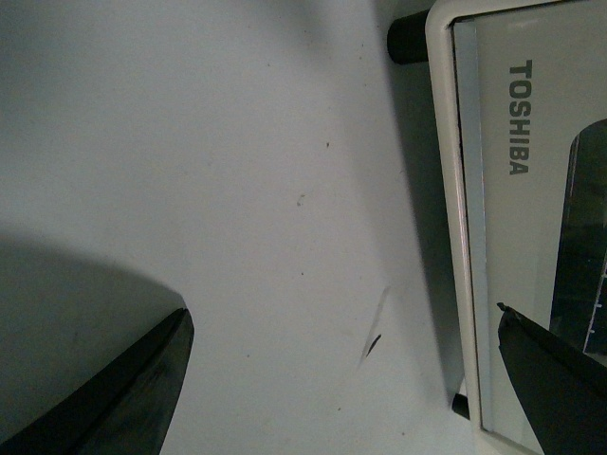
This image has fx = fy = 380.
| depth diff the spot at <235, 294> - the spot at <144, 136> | 2.8 cm |
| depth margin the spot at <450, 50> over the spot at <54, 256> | 4.4 cm |
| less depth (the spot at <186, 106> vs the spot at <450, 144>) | the spot at <186, 106> |
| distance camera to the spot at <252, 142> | 10.5 cm |
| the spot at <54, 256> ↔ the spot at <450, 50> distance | 12.1 cm |
